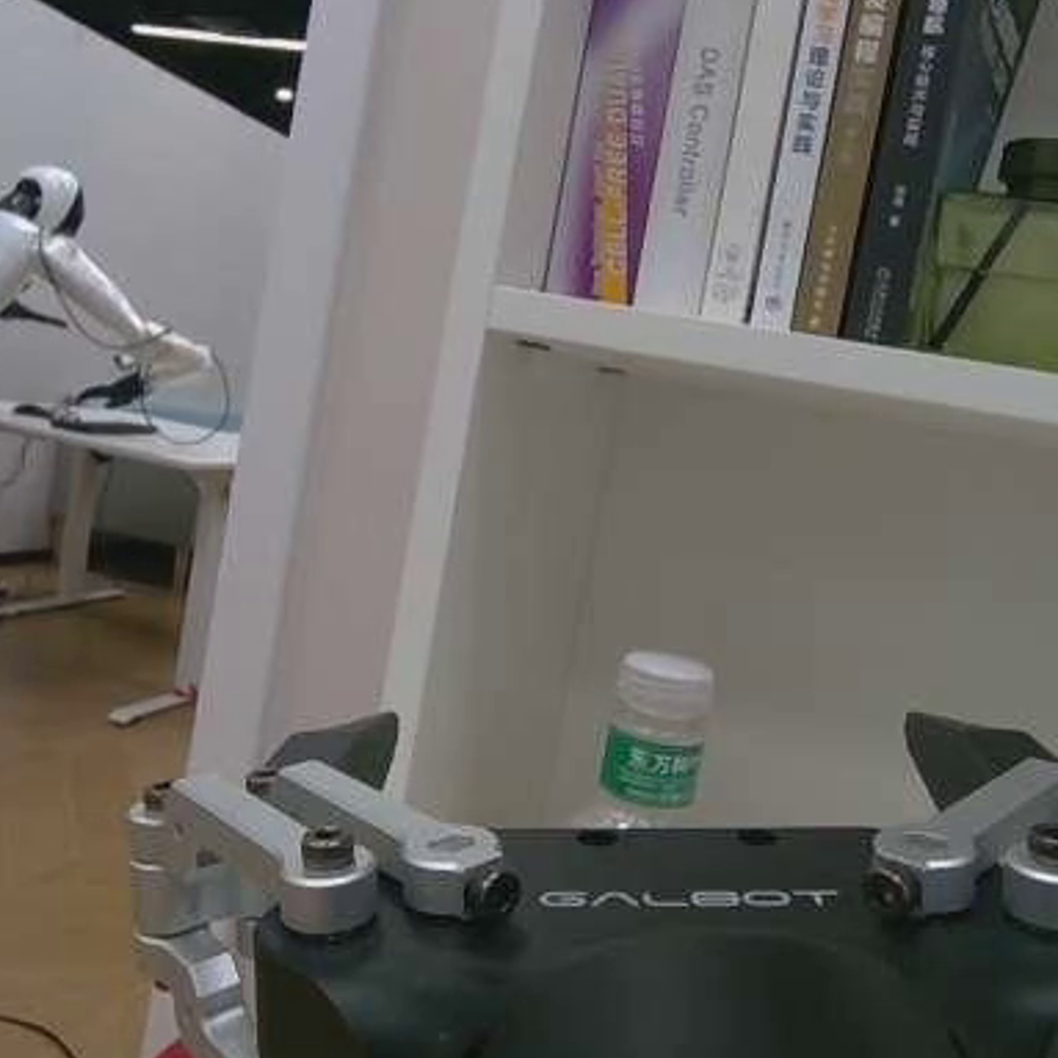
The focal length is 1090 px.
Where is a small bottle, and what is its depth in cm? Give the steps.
Location: (653, 758)
Edges: (606, 734), (701, 764)
Size in the image = sqrt((701 - 606)^2 + (764 - 734)^2) = 100 px
Actual size ≈ 4.1 cm
Distance from the camera = focal length * actual size / size in the image = 1090 * 4.1 / 100 = 44.7 cm
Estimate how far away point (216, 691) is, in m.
0.743
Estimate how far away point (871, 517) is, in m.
0.633
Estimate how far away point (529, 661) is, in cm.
58.8
